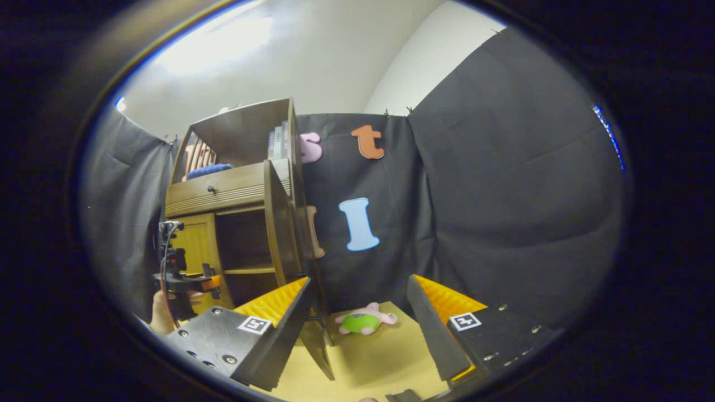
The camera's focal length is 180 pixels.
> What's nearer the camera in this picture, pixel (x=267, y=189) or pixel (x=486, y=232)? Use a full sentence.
Checking pixel (x=267, y=189) against pixel (x=486, y=232), the one with less depth is pixel (x=267, y=189).
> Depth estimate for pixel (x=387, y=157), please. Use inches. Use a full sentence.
Pixel (x=387, y=157) lies at roughly 44.7 in from the camera.
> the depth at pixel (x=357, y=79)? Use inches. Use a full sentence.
In this image, the depth of pixel (x=357, y=79) is roughly 78.6 in.
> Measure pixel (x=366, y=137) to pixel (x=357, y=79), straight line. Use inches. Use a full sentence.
Taking depth into account, pixel (x=366, y=137) and pixel (x=357, y=79) are 69.3 in apart.
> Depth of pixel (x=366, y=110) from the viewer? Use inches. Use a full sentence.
The distance between the lens and pixel (x=366, y=110) is 101.0 in.
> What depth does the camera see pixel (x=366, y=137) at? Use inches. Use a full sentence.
The depth of pixel (x=366, y=137) is 45.3 in.
